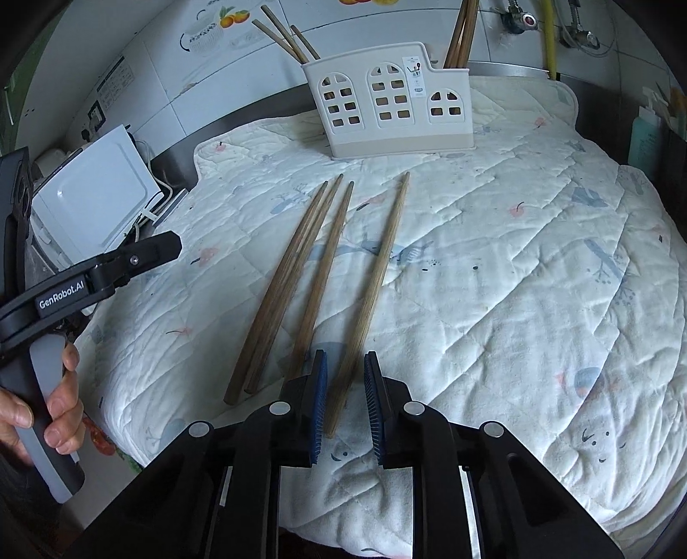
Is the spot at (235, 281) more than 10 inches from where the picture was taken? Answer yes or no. no
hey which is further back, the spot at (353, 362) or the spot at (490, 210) the spot at (490, 210)
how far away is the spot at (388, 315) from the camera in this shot 6 inches
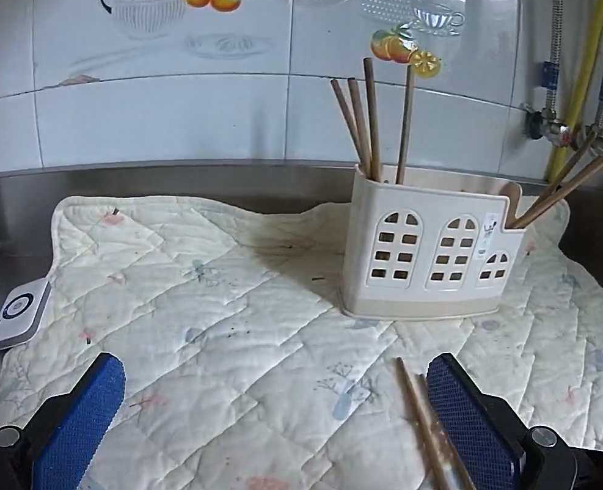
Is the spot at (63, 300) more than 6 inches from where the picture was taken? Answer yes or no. yes
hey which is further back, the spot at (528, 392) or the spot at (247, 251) the spot at (247, 251)
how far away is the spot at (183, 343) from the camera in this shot 13 inches
